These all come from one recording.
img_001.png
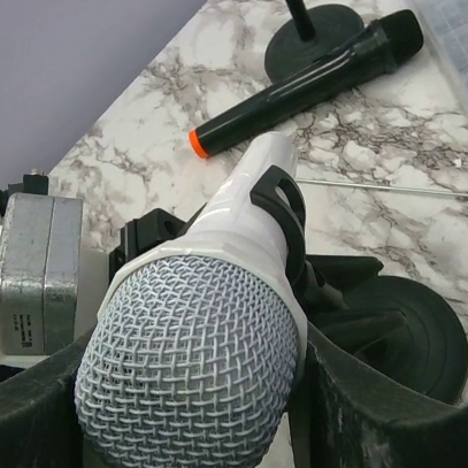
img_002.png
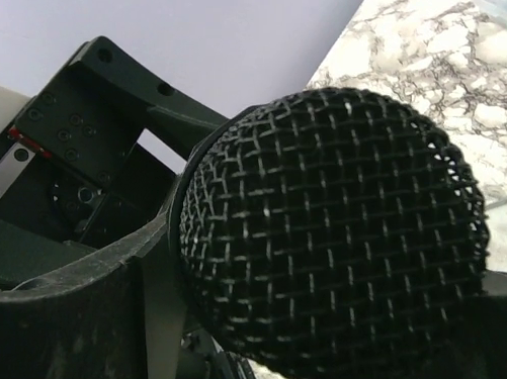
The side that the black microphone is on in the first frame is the right.
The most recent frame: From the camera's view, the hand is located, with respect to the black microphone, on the left.
